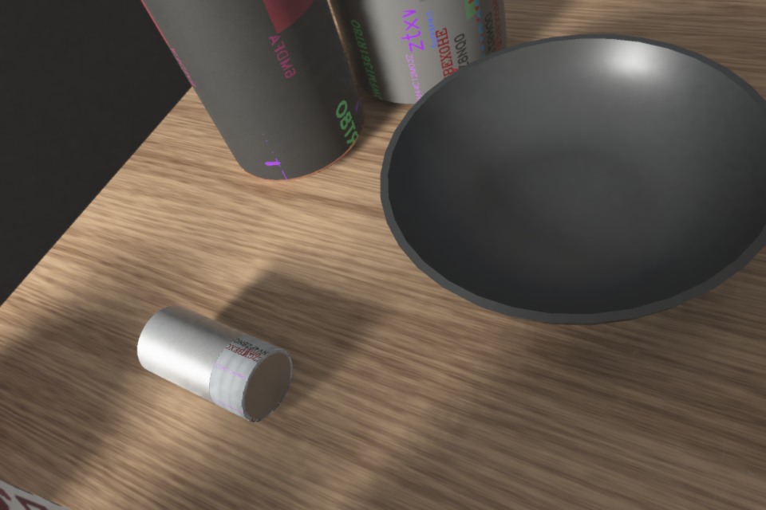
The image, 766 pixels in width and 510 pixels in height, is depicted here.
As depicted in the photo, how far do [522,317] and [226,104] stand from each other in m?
0.146

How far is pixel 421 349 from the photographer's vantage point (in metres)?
0.219

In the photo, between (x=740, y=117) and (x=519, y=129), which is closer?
(x=740, y=117)

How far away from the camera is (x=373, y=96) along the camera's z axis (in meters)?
0.308

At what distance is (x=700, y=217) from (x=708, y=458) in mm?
82

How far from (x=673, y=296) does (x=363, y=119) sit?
16.6cm

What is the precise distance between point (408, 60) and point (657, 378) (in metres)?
0.163

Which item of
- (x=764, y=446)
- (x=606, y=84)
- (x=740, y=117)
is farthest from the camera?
(x=606, y=84)

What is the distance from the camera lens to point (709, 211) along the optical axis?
21.2 cm

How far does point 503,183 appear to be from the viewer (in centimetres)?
24.9

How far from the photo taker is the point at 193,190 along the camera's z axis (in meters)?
0.298

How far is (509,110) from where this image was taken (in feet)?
0.855

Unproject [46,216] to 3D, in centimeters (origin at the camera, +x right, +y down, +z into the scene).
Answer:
(-25.7, -3.0, 47.4)

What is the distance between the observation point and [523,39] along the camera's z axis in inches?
12.08

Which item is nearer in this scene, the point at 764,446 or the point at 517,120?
the point at 764,446

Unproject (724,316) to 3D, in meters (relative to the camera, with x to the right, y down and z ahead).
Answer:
(0.110, 0.020, 0.200)

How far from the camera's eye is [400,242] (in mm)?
209

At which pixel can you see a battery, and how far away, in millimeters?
(215,362), 205 millimeters
